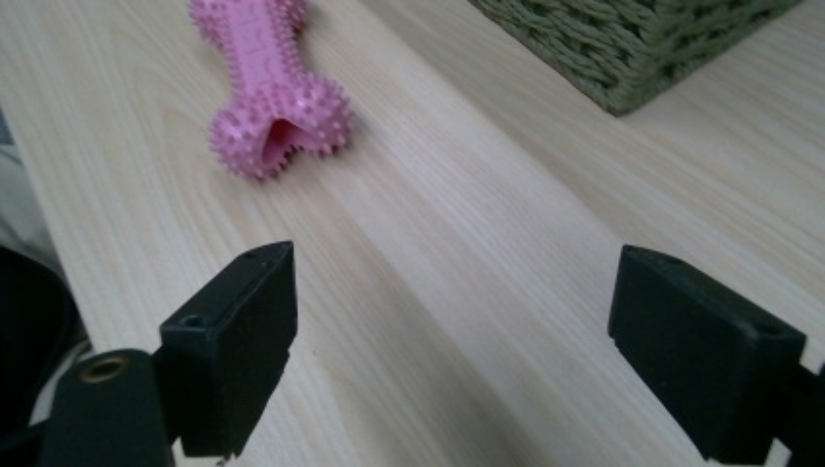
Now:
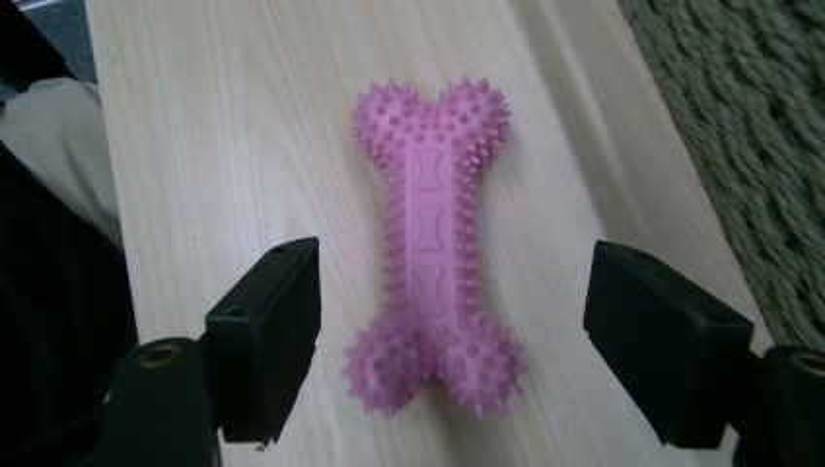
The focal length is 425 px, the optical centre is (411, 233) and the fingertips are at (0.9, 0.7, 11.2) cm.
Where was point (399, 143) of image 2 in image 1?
[222, 7]
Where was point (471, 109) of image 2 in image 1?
out of view
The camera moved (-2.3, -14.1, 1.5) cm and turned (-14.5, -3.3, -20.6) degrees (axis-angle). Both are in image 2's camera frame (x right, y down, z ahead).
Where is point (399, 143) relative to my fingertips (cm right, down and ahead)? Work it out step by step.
Same point in image 1: (222, 7)
Lens distortion: small
With the camera's turn undone = (222, 7) rotated by (14.5, 3.3, 20.6) degrees = (343, -211)
Disparity in y = -211 - 143 = -354 px
Pixels from centre = -211 - 233 = -444 px
Depth = (focal length · move down - pixels from centre · move ahead) / disparity = (425 · (-14.1) - (-444) · 1.5) / (-354) = (-5992.5 - (-666)) / (-354) = -5326.5 / (-354) = 15.0 cm
Right of the camera = (x - centre x) · depth / focal length = (399 - 411) · 15.0 / 425 = -0.4 cm
Down from the camera = (y - centre y) · depth / focal length = (143 - 233) · 15.0 / 425 = -3.2 cm
Offset = (right, down, depth) - fingertips = (-0.4, -3.2, 15.0) - (0.9, 0.7, 11.2) = (-1.3, -3.9, 3.8) cm
If I closed now, would that point be between the fingertips? no
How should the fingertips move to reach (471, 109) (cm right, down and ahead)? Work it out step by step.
Same point in image 1: out of view, so can't triangulate
Depth by eye ≈ 15.1 cm
Right of the camera = (x - centre x) · depth / focal length = (471 - 411) · 15.1 / 425 = 2.1 cm
Down from the camera = (y - centre y) · depth / focal length = (109 - 233) · 15.1 / 425 = -4.4 cm
Offset = (right, down, depth) - fingertips = (2.1, -4.4, 15.1) - (0.9, 0.7, 11.2) = (1.2, -5.1, 3.9) cm
If I closed now, would that point be between the fingertips? no
